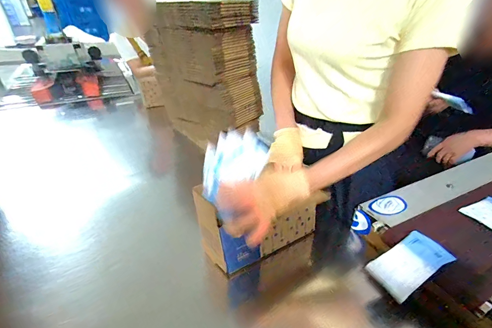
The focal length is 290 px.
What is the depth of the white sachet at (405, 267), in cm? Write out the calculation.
Opposite edges: (382, 286), (437, 242)
Real span ≈ 13.2 cm
Apparent span = √((437 - 382)² + (286 - 242)²) = 70 px
Distance = focal length · real span / apparent span = 290 · 13.2 / 70 = 54.7 cm
